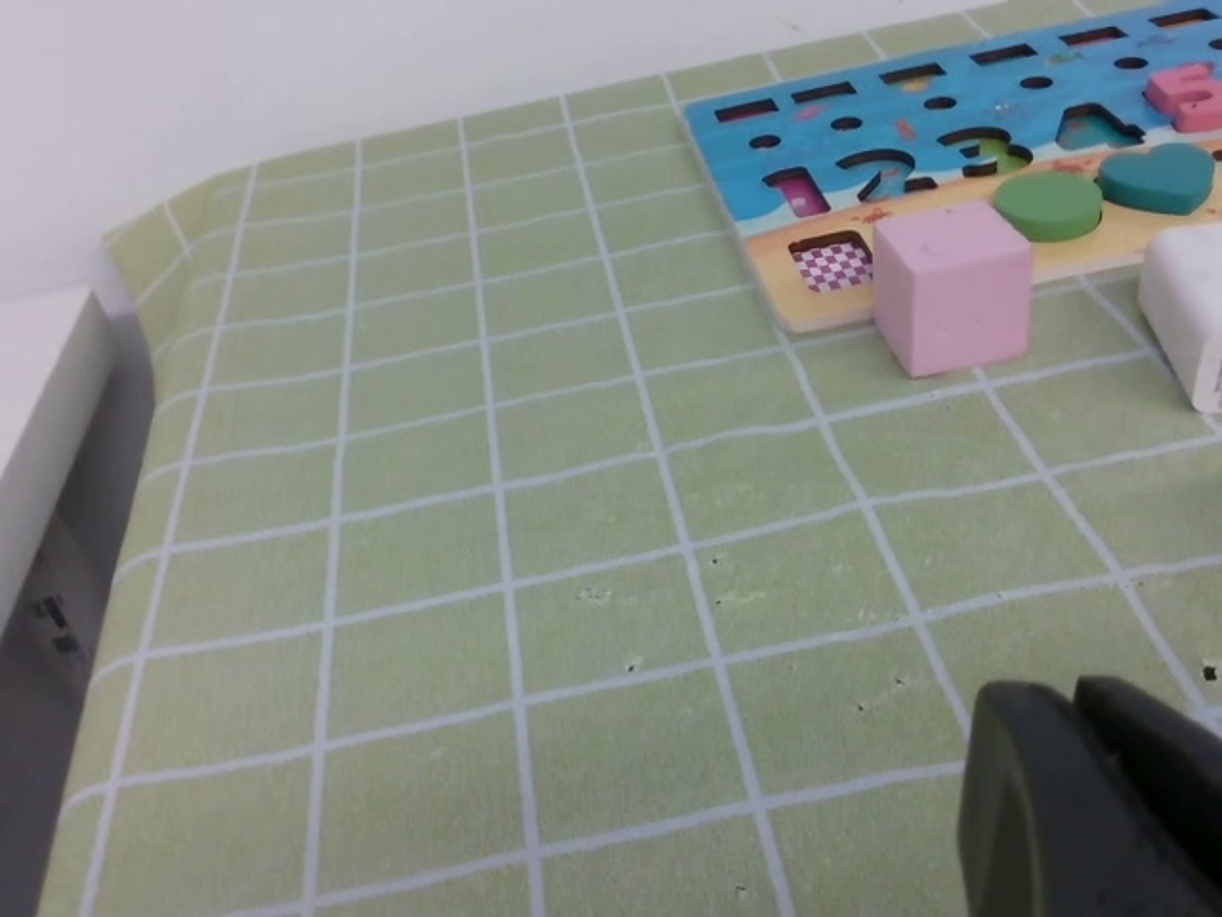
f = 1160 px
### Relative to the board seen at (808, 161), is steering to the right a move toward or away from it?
Toward.

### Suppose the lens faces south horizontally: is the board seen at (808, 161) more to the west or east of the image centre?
West.

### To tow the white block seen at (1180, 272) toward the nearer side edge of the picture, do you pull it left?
No.

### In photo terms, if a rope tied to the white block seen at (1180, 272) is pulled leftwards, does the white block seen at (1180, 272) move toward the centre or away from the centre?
Toward the centre.

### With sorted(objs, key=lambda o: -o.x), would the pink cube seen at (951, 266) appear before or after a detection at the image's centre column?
Before.

